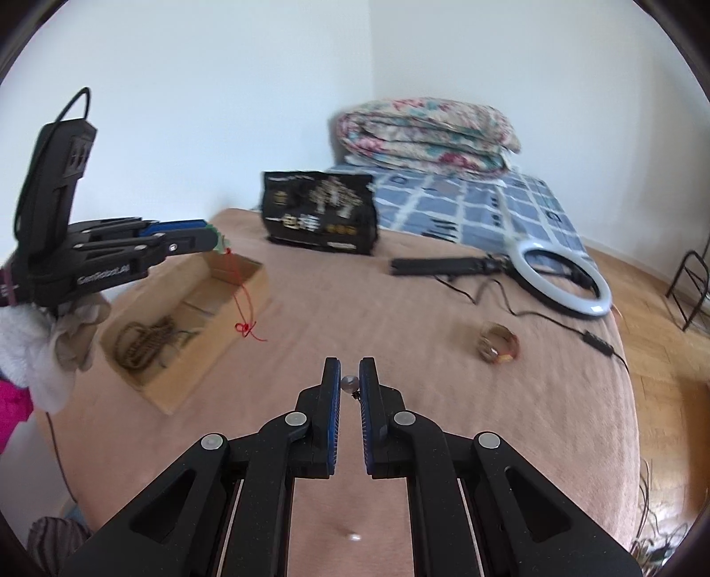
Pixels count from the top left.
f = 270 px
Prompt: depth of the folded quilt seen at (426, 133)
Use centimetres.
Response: Roughly 90.3 cm

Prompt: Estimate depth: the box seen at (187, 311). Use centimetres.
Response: Roughly 39.8 cm

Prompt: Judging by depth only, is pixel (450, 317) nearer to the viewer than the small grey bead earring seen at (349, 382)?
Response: No

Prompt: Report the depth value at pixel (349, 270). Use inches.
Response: Roughly 18.7 in

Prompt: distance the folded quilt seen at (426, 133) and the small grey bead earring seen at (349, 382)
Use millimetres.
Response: Roughly 1071 mm

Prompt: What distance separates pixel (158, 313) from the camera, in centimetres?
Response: Roughly 37.7 cm

